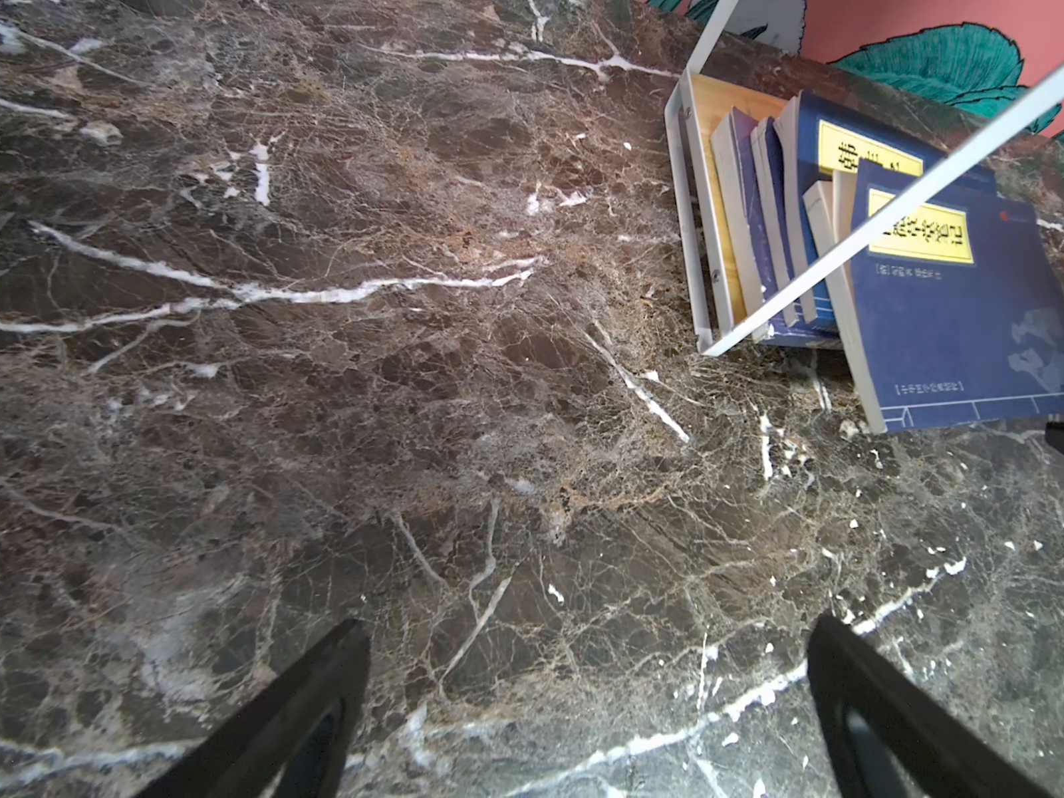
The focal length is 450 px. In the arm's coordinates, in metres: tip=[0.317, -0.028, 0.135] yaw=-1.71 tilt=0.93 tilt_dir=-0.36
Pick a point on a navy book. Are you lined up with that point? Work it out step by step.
Navy book: at (967, 328)
Where the gripper would land, going straight down: (503, 625)
Offset right in the picture ≈ 0.238 m
Offset up in the picture ≈ 0.136 m
Picture right, in the arm's axes = (cos(yaw), sin(yaw)) = (cos(-1.71), sin(-1.71)) = (-0.139, -0.990)
Picture up, in the arm's axes = (-sin(yaw), cos(yaw)) = (0.990, -0.139)
Move = offset right × picture right + offset up × picture up = 0.238 × (-0.139, -0.990) + 0.136 × (0.990, -0.139) = (0.102, -0.255) m
Goal = tip + move = (0.317, -0.028) + (0.102, -0.255) = (0.419, -0.283) m
Distance to move = √(0.102² + (-0.255)²) = 0.275 m
Lined up (within 0.02 m)? 0.275 ≥ 0.02, so no
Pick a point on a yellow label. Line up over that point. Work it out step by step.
Yellow label: at (928, 237)
Where the gripper would land, going straight down: (503, 625)
Offset right in the picture ≈ 0.219 m
Offset up in the picture ≈ 0.185 m
Picture right, in the arm's axes = (cos(yaw), sin(yaw)) = (cos(-1.71), sin(-1.71)) = (-0.139, -0.990)
Picture up, in the arm's axes = (-sin(yaw), cos(yaw)) = (0.990, -0.139)
Move = offset right × picture right + offset up × picture up = 0.219 × (-0.139, -0.990) + 0.185 × (0.990, -0.139) = (0.153, -0.243) m
Goal = tip + move = (0.317, -0.028) + (0.153, -0.243) = (0.470, -0.271) m
Distance to move = √(0.153² + (-0.243)²) = 0.287 m
Lined up to begin with (within 0.02 m)? 0.287 ≥ 0.02, so no
